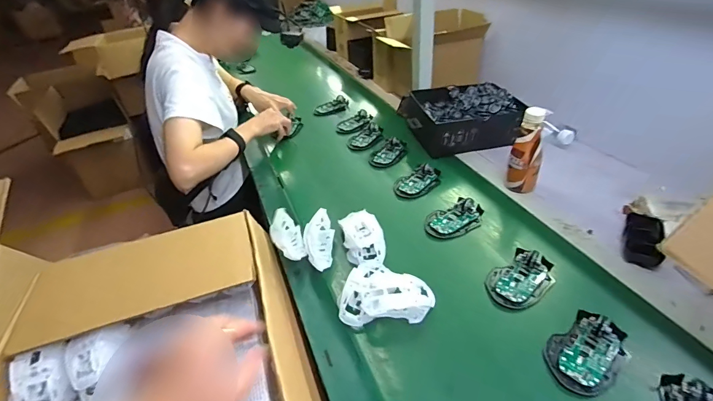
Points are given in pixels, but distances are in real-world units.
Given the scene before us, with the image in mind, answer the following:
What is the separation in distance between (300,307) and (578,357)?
1.217 ft

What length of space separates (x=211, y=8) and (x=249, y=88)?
26.8 centimetres

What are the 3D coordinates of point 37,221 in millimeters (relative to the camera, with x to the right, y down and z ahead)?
(-1630, 107, 1886)

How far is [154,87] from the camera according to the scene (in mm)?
833

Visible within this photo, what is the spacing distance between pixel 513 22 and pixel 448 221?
678 mm

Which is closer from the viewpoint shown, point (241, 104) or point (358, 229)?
point (358, 229)

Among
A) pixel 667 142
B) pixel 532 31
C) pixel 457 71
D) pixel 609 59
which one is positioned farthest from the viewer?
pixel 457 71

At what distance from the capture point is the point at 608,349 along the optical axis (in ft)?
1.561

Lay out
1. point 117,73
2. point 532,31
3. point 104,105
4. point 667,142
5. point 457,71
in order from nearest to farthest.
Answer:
1. point 667,142
2. point 532,31
3. point 457,71
4. point 117,73
5. point 104,105

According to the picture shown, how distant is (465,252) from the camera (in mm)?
636

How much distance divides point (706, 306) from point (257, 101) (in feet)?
3.371

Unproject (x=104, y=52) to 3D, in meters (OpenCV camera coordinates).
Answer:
(-1.364, -0.799, 1.975)

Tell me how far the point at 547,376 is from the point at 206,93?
0.827 meters

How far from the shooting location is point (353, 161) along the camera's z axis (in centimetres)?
90.2

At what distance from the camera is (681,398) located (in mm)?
420

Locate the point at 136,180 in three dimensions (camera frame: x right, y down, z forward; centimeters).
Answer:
(-127.6, -11.4, 214.4)

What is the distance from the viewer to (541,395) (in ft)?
1.529

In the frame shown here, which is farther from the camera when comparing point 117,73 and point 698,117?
point 117,73

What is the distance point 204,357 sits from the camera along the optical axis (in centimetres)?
35.5

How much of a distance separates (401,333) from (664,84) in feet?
2.220

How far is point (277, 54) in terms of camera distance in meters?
2.040

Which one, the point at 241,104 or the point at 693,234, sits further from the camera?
the point at 241,104

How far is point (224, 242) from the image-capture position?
636 millimetres
